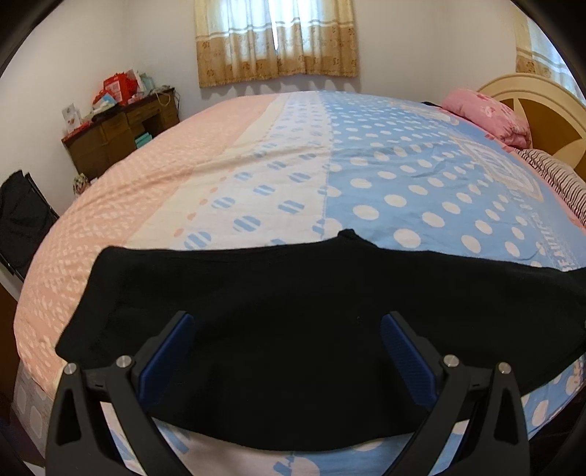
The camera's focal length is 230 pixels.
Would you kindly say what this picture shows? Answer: It shows a pair of gripper arms with dark blue tips in front of a dark piece of fabric laid out on a patterned bed in a bedroom.
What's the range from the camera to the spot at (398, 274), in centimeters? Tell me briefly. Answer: Roughly 16.5 cm from the viewpoint.
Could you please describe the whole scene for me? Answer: A dark piece of fabric or clothing is spread out on a bed with a patterned sheet in blue, cream and peach, and two gripper arms with dark blue tips reach in from the bottom. Behind the bed are curtained windows, and a wooden cabinet with items on top stands in the corner. A pink pillow or folded bedding rests near the curved wooden headboard on the right.
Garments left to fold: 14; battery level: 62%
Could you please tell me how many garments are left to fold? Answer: There are 14 garments left to fold.
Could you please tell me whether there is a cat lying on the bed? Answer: No, there isn't.
